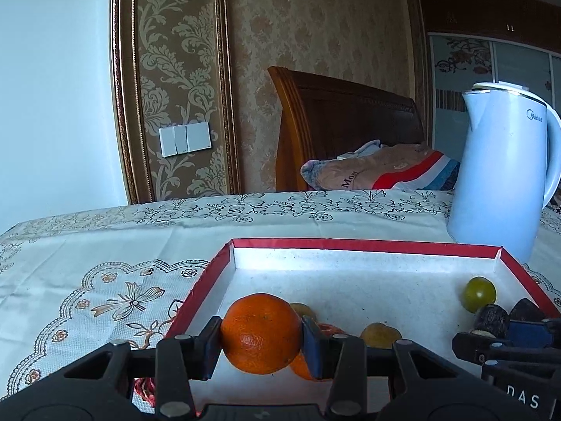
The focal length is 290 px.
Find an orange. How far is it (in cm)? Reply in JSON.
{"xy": [260, 327], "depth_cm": 12.9}
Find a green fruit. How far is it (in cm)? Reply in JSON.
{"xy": [479, 293], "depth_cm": 20.3}
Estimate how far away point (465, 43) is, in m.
2.080
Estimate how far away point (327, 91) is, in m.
1.220
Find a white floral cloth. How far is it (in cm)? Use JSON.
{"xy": [59, 286], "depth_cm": 29.8}
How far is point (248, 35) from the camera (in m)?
0.915
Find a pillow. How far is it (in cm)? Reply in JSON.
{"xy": [407, 167], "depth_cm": 121.3}
